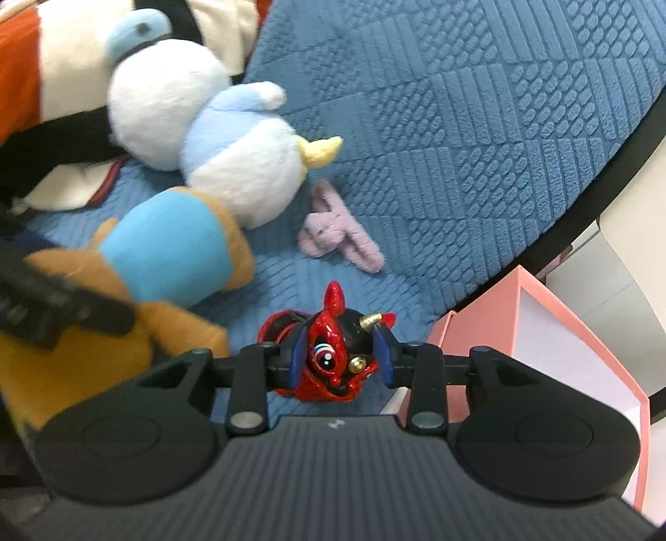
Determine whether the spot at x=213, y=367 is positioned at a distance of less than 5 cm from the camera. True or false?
False

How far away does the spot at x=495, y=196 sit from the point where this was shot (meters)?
I'd say 0.207 m.

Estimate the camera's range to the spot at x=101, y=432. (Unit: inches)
The spot at x=101, y=432 sits about 1.7 in away.

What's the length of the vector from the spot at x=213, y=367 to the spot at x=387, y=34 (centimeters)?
About 25.8 cm, straight-line.

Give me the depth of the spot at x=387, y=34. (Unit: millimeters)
I'd say 201 mm.

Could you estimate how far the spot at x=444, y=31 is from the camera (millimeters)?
Depth: 174 mm.

